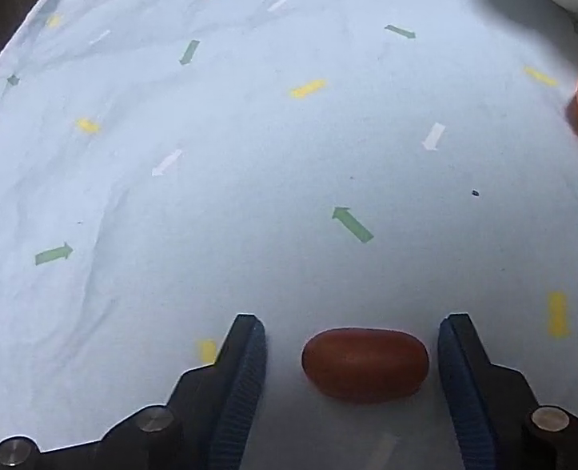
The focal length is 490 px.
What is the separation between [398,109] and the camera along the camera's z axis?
0.580 ft

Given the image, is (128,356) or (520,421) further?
(128,356)

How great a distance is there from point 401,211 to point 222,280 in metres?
0.06

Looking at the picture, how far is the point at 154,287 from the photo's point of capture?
0.472 ft

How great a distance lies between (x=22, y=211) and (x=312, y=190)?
0.11m

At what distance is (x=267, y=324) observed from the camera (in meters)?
0.13

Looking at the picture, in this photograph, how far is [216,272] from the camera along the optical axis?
0.14 meters

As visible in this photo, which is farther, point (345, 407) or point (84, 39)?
point (84, 39)

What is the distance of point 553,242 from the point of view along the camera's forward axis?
136 millimetres

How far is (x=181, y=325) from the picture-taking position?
0.446ft

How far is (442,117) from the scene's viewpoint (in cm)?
17.2

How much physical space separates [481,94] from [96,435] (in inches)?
7.03

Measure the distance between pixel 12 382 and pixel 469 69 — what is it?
20.5 centimetres

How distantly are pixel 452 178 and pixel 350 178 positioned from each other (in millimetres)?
34

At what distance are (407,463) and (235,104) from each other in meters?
0.14

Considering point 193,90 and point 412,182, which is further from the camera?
point 193,90

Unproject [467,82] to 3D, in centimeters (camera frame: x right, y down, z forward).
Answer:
(7.1, -6.1, 18.2)

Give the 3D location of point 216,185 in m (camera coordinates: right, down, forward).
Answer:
(-0.025, -0.016, 0.164)

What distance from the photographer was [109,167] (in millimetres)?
175

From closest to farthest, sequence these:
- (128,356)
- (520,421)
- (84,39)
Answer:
(520,421) → (128,356) → (84,39)

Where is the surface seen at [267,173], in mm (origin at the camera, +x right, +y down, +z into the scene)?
(-7, -21, 165)

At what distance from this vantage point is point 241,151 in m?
0.17

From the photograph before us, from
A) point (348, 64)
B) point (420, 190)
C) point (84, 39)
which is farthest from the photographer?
point (84, 39)
